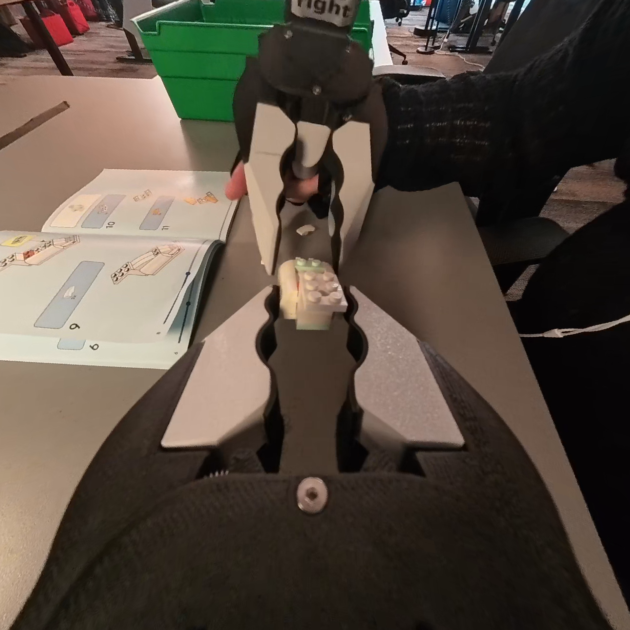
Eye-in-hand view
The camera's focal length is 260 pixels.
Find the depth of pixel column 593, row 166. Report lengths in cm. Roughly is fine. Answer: 200 centimetres
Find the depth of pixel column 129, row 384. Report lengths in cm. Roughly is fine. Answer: 17 centimetres
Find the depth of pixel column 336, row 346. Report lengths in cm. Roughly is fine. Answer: 19 centimetres
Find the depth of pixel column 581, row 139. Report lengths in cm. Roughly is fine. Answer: 25 centimetres
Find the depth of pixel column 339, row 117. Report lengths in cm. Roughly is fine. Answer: 17 centimetres
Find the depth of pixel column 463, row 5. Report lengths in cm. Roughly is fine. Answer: 339 centimetres
